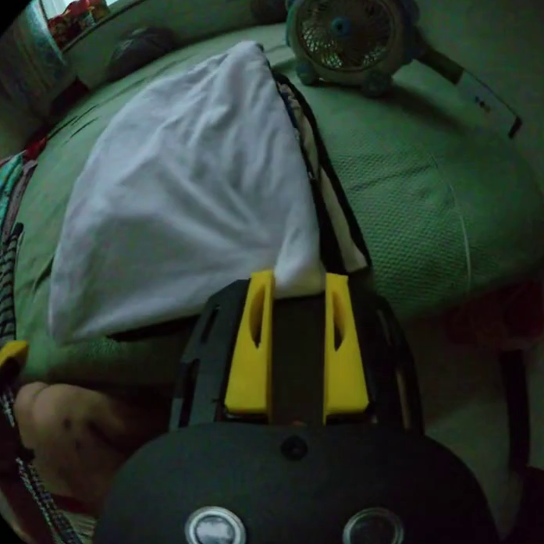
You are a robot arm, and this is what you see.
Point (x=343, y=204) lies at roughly 271mm from the camera.
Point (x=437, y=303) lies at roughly 226mm from the camera.
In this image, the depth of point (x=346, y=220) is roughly 257mm.
